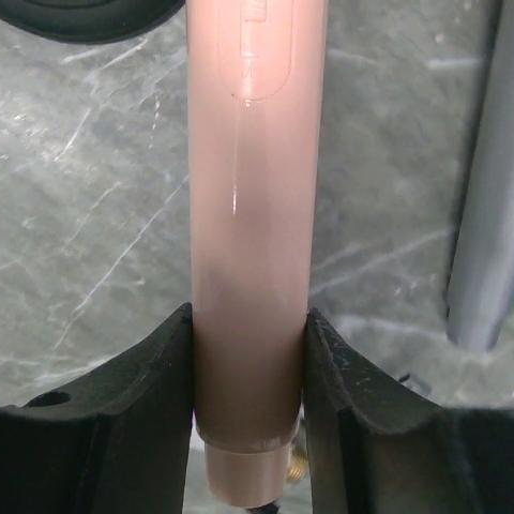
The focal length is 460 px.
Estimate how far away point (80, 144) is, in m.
0.195
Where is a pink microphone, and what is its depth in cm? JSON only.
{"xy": [251, 203], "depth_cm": 10.4}
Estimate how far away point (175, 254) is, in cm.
21.9
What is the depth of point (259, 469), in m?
0.131
